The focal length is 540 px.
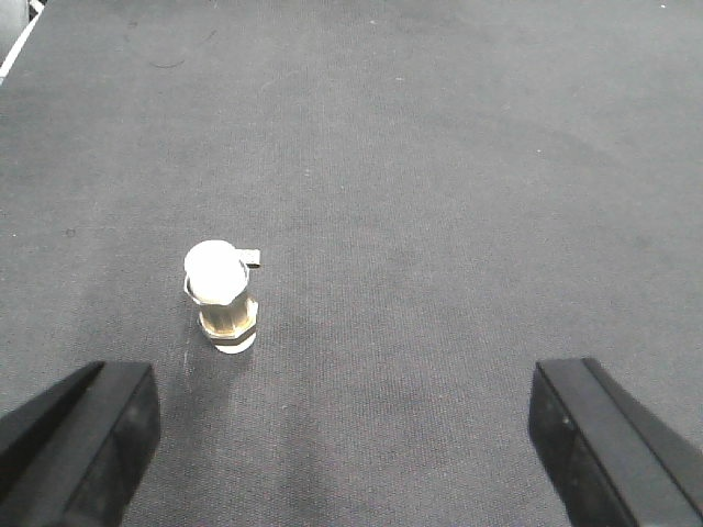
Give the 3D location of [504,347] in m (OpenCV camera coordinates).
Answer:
(0.125, 0.081, 0.409)

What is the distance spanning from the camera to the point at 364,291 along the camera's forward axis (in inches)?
17.15

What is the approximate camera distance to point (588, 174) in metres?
0.529

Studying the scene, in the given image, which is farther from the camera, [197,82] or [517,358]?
[197,82]

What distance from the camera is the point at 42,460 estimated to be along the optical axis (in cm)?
8.1

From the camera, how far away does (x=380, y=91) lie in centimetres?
60.1

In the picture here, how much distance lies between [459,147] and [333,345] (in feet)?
0.843

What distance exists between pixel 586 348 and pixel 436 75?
0.353 m

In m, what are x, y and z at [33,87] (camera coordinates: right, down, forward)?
(-0.326, -0.163, 0.585)

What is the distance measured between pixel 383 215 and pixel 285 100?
19.0 cm

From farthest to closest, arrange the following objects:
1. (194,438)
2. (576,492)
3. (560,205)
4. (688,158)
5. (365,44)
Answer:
(365,44) → (688,158) → (560,205) → (194,438) → (576,492)

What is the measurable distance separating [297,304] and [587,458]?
0.349m

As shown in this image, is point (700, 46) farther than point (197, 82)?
Yes

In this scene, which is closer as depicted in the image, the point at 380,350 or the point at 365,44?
the point at 380,350

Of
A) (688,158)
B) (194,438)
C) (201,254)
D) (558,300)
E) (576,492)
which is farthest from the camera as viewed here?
(688,158)

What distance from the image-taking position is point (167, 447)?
1.163 feet

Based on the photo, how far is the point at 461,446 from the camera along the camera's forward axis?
36.2 cm

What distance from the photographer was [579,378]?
0.100 m

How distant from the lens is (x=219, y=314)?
1.136 feet

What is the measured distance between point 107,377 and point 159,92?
534 mm

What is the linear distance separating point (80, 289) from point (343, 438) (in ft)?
0.763

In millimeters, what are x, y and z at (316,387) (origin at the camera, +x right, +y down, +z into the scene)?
(-15, 104, 384)

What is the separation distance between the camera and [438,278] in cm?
44.7
